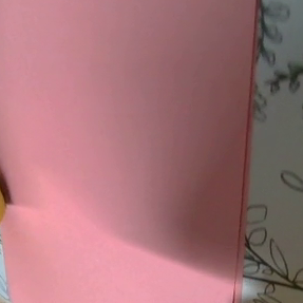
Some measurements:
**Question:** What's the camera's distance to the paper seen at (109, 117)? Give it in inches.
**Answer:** 3.7 inches.

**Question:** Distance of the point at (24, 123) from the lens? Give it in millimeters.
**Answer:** 117 millimeters.

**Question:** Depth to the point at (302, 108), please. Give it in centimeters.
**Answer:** 6.5 centimeters.

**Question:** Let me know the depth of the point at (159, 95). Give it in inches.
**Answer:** 3.2 inches.

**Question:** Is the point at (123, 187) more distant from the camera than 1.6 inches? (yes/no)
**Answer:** Yes.

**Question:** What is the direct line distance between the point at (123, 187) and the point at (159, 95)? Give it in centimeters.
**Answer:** 2.7 centimeters.

